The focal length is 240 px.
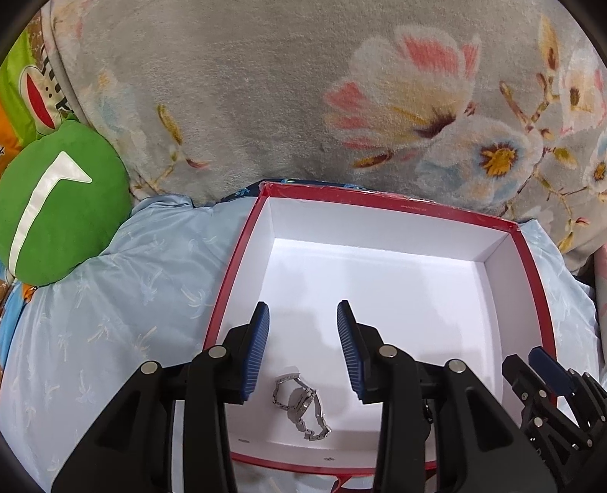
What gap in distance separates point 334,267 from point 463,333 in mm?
186

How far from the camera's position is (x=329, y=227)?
278 millimetres

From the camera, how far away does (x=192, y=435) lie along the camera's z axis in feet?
0.132

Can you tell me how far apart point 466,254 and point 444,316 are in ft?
0.326

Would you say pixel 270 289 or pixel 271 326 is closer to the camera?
pixel 271 326

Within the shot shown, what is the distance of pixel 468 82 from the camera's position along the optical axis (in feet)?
0.556

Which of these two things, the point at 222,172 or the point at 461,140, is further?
the point at 222,172

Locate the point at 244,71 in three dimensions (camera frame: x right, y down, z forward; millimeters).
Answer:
(-66, -198, 207)

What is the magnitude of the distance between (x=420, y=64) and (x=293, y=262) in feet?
0.909

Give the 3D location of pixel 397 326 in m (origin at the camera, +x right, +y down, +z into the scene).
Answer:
(0.104, 0.089, 0.237)

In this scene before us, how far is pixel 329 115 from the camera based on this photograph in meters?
0.249

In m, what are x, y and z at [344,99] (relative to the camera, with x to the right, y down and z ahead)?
(0.046, -0.167, 0.229)

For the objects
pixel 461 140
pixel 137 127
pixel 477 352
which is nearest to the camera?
pixel 477 352

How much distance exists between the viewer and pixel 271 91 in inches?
9.05

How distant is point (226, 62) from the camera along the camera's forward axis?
7.74 inches

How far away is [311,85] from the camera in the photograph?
218 millimetres

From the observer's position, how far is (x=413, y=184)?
328 mm

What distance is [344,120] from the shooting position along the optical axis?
0.252 metres

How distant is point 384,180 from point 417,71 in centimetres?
17.4

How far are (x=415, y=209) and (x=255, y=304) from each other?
0.202m

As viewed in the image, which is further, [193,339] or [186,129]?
[186,129]

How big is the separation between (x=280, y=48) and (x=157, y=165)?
28.1cm

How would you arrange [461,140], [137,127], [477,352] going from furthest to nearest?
[137,127], [461,140], [477,352]
